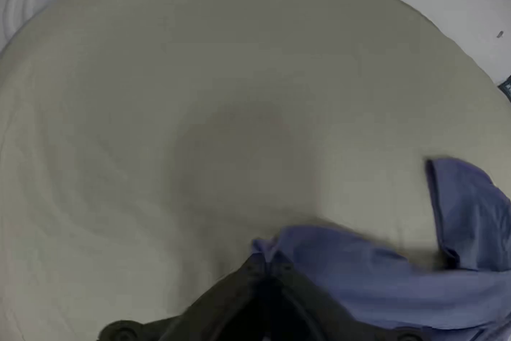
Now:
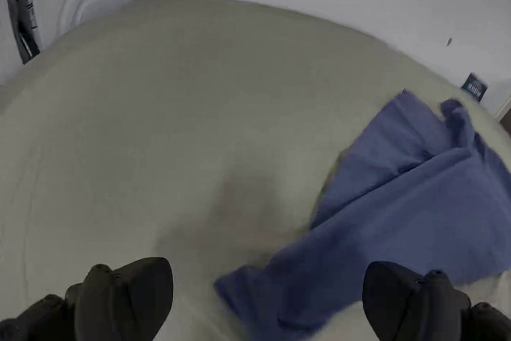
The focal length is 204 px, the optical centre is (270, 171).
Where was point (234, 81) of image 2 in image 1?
[205, 185]
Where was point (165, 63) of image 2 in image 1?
[99, 130]
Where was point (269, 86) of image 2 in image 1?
[267, 195]
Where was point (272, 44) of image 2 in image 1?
[278, 51]
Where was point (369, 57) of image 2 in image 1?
[417, 61]
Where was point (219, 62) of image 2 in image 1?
[181, 123]
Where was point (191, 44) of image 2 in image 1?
[141, 68]
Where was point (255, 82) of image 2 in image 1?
[242, 184]
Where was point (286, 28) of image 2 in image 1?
[301, 5]
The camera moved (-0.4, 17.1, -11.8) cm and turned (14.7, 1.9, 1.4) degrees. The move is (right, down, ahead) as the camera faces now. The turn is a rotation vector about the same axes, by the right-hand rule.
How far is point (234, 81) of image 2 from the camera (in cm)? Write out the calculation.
Same point in image 1: (205, 185)
Lens distortion: too large to triangulate
Depth by eye ≈ 25.7 cm
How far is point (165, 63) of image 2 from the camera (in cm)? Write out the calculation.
Same point in image 1: (99, 130)
Lens distortion: too large to triangulate
Depth by eye ≈ 26.3 cm
